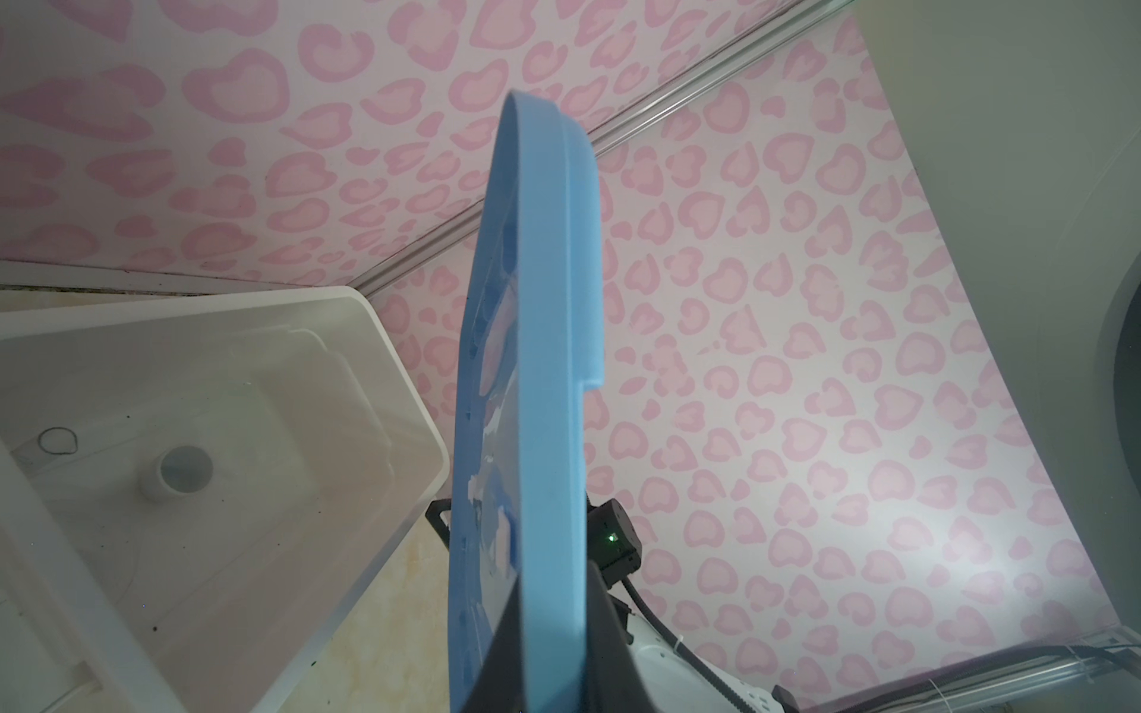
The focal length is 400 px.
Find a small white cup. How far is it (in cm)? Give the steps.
Position in the image: (180, 473)
Endpoints: (168, 450), (183, 496)
Size in pixels = √((183 − 168)² + (496 − 450)²) = 48 px
Real size ≈ 4.0 cm
Depth = focal length × real size ÷ size in pixels = 400 × 4.0 ÷ 48 = 33.3 cm
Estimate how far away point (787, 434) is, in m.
0.689
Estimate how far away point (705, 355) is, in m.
0.697
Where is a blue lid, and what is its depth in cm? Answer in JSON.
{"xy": [532, 315], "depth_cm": 7.5}
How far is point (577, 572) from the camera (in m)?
0.069
